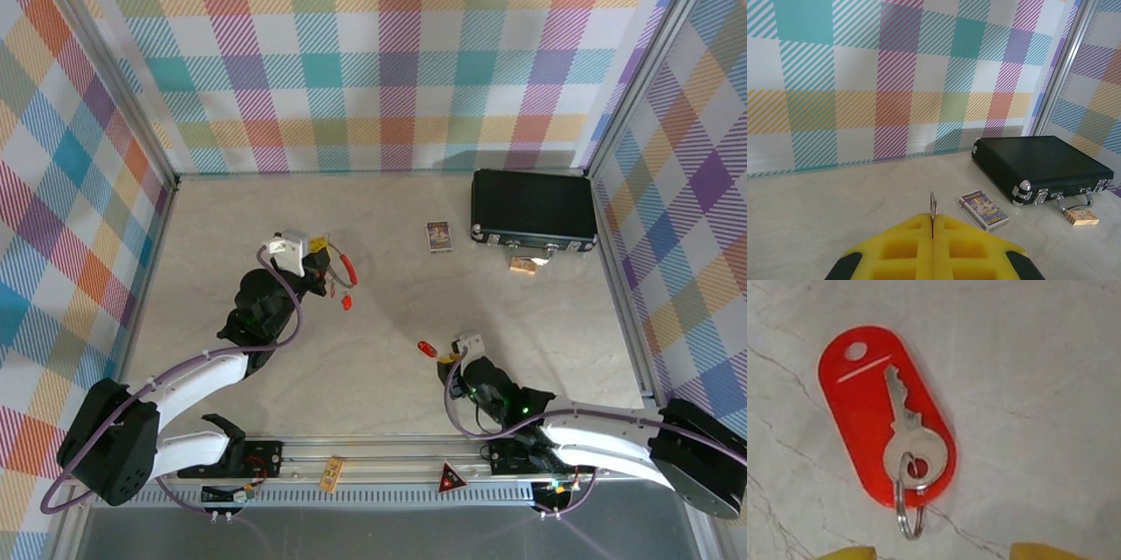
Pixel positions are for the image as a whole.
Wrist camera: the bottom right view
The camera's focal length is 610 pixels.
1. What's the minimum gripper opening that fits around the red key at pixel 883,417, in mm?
23 millimeters
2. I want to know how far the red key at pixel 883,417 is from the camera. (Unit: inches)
5.5 inches
